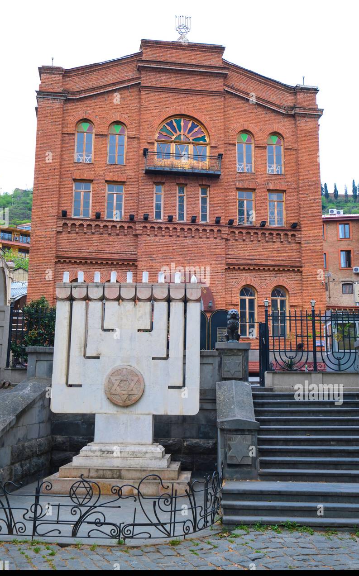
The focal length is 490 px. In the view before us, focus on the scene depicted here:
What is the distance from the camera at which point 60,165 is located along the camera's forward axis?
23.8m

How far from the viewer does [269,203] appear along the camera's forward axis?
25.0m

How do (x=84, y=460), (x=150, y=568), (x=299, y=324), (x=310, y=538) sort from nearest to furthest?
(x=150, y=568), (x=310, y=538), (x=84, y=460), (x=299, y=324)

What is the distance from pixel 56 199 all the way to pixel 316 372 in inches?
610

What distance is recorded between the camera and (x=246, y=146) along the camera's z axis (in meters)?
25.3

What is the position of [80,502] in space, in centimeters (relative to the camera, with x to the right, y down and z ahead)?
(-172, 372, 851)

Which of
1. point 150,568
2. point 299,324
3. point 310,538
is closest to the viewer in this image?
point 150,568

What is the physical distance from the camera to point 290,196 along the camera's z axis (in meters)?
25.1

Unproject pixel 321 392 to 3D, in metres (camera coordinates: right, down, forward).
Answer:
(3.22, 2.38, 11.09)

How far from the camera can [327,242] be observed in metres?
53.6

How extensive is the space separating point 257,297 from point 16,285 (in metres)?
33.3

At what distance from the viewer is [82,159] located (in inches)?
953

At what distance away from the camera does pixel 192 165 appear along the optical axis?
24178 mm

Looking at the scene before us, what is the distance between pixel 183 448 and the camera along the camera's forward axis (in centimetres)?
1131

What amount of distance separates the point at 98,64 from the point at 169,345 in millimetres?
20095

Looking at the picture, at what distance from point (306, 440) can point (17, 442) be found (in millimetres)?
5623

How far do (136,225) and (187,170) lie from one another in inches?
141

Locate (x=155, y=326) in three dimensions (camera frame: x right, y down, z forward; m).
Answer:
(-0.47, 0.74, 9.42)

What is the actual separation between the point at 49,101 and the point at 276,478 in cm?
2163

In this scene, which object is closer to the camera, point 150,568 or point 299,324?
point 150,568

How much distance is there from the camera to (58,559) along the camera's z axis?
219 inches

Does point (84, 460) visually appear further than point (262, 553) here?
Yes

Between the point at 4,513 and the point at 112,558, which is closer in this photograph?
the point at 112,558
